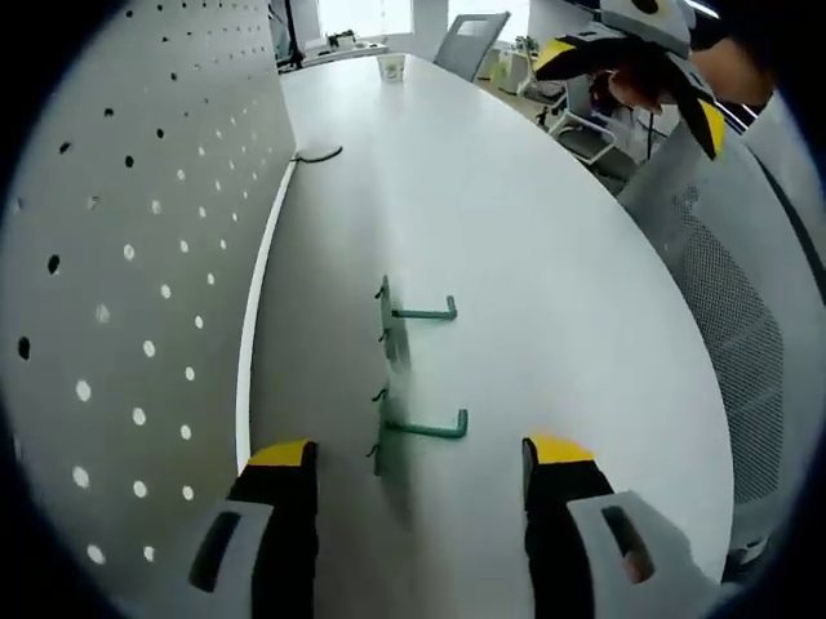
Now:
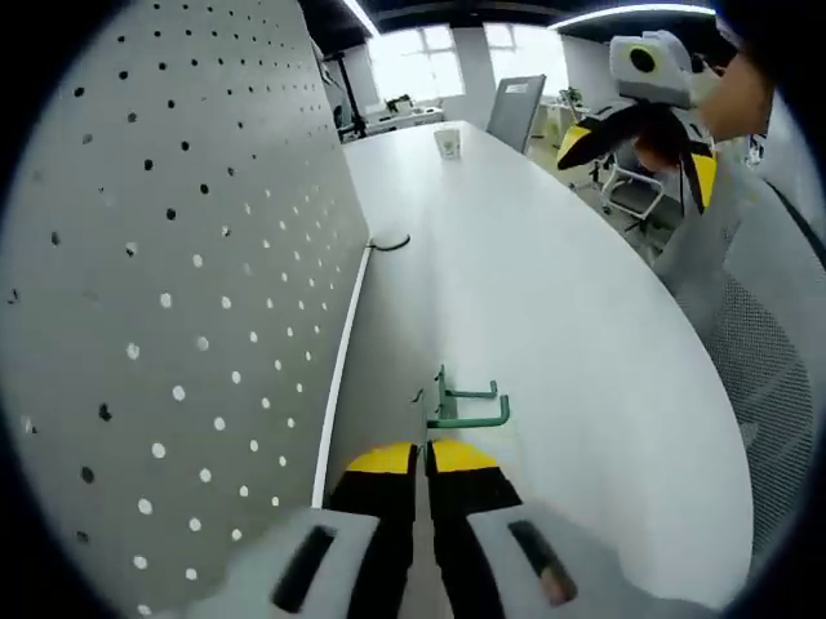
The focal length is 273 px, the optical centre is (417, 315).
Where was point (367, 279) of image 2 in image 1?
[290, 191]
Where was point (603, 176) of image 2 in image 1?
[550, 120]
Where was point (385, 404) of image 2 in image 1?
[314, 333]
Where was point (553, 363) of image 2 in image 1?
[518, 278]
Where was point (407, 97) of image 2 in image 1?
[350, 32]
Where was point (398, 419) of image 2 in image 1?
[331, 352]
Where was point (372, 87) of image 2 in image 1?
[315, 23]
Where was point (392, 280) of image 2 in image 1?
[320, 192]
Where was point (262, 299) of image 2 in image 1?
[151, 200]
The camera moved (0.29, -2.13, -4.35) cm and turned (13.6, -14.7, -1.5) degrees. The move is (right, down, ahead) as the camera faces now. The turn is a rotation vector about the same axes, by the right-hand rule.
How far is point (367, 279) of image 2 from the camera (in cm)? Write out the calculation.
Match in image 1: (290, 191)
Lens distortion: too large to triangulate
Depth ≈ 32.0 cm
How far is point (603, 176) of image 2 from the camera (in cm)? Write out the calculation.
Match in image 1: (550, 120)
Lens distortion: too large to triangulate
Depth ≈ 211.8 cm
